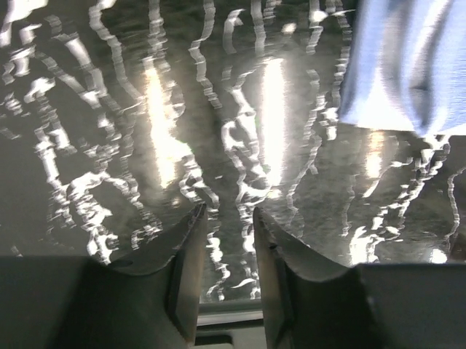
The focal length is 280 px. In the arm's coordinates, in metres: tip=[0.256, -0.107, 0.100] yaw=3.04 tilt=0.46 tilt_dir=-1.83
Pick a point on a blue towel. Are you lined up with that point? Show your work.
Blue towel: at (405, 85)
Going straight down, the gripper lands at: (223, 156)
Offset right in the image ≈ 0.126 m
Offset up in the image ≈ 0.060 m
Image right, in the arm's axes = (cos(yaw), sin(yaw)) = (cos(3.04), sin(3.04)) = (-0.995, 0.101)
Image up, in the arm's axes = (-sin(yaw), cos(yaw)) = (-0.101, -0.995)
Move = offset right * image right + offset up * image up = 0.126 * (-0.995, 0.101) + 0.060 * (-0.101, -0.995) = (-0.131, -0.047) m
Target = tip + move = (0.256, -0.107) + (-0.131, -0.047) = (0.125, -0.154) m
Distance to move = sqrt((-0.131)^2 + (-0.047)^2) = 0.139 m
Lined up (within 0.02 m)? 0.139 >= 0.02, so no
